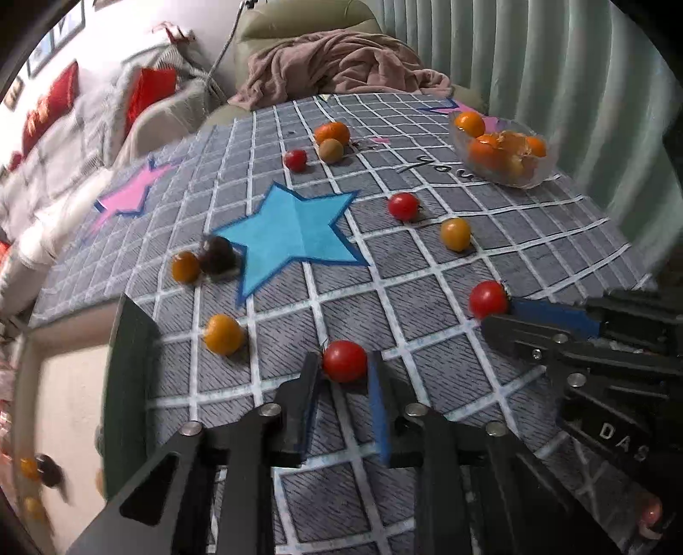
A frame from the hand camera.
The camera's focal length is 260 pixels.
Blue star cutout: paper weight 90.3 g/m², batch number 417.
Prompt: Kindly provide the distance between the surface at (173, 138) and the surface at (398, 185).
Response: 80.3 centimetres.

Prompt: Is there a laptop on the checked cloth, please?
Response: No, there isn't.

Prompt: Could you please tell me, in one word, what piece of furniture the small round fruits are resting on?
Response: Table

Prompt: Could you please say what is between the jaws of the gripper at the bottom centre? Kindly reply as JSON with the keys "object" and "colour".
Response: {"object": "cherry tomato", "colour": "red"}

Prompt: Tell me how much more distant the grey checked tablecloth at (427, 278) is than the red cherry tomato at (345, 361).
Response: 4.2 centimetres.

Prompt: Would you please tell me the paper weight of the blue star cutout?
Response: 90.3 g/m²

Prompt: For this image, determine the depth of the brown fruit at (331, 151).
Response: 23.6 centimetres.

